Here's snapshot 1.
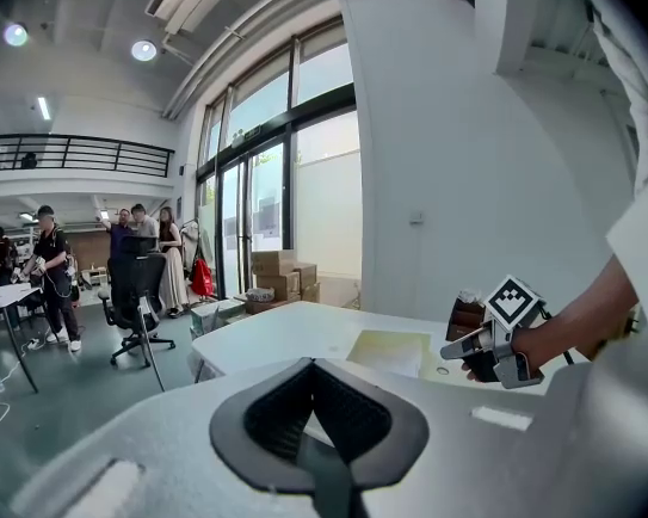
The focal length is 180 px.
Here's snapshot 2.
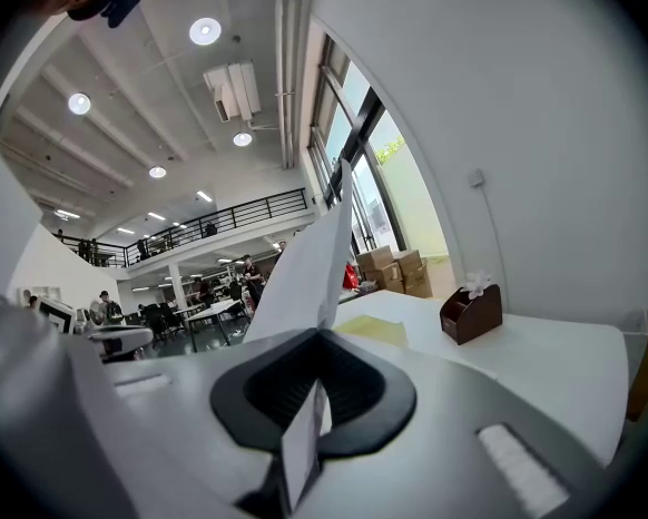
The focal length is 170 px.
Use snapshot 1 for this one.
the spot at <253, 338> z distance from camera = 0.50 metres.
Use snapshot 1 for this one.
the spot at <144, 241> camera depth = 1.01 metres.
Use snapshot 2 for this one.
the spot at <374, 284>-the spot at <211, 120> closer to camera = The spot at <374, 284>.
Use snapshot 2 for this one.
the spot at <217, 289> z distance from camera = 4.82 metres.
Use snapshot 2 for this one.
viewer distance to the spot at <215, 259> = 5.74 metres.
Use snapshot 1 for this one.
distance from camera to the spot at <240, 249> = 2.39 metres.
